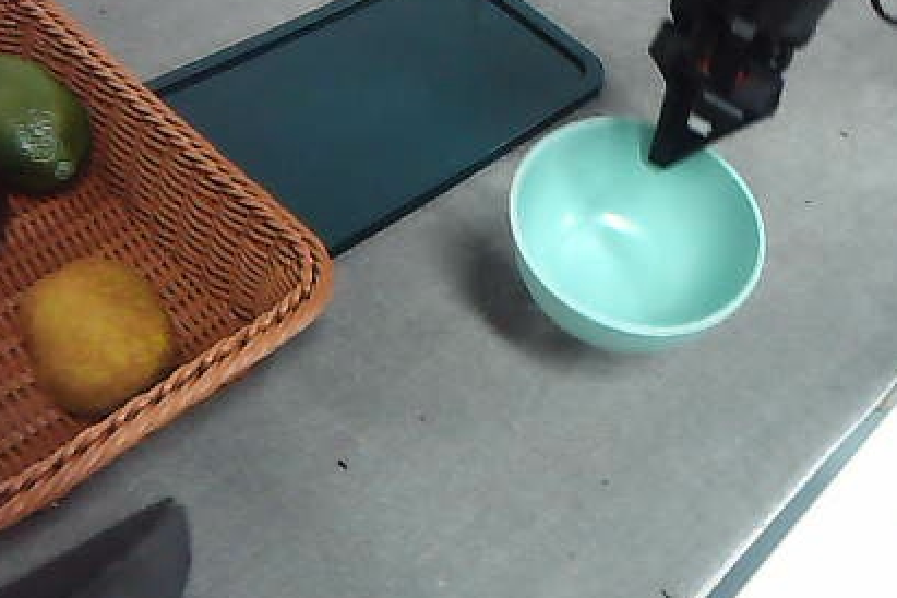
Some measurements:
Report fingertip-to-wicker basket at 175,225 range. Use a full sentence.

The gap between the jaw tips and the wicker basket at 175,225 is about 418 millimetres.

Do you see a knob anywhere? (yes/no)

no

